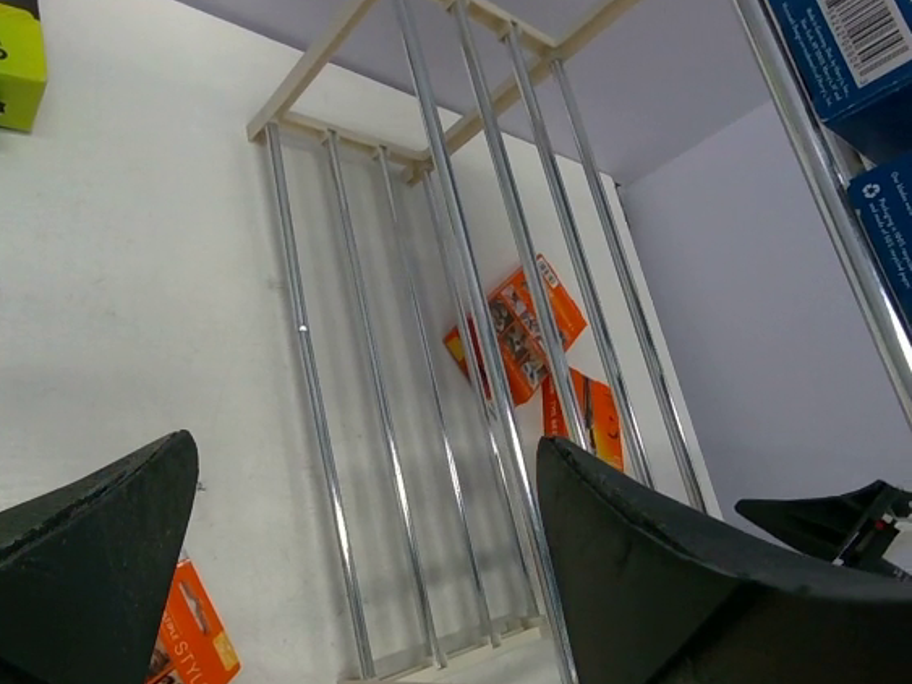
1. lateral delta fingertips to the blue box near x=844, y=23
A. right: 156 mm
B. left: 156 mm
A
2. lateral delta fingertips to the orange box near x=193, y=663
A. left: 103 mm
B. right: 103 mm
A
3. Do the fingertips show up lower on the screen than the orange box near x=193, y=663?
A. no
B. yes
A
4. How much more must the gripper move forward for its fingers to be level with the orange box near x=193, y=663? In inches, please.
0.5 in.
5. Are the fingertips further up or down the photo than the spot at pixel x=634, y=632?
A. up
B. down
A
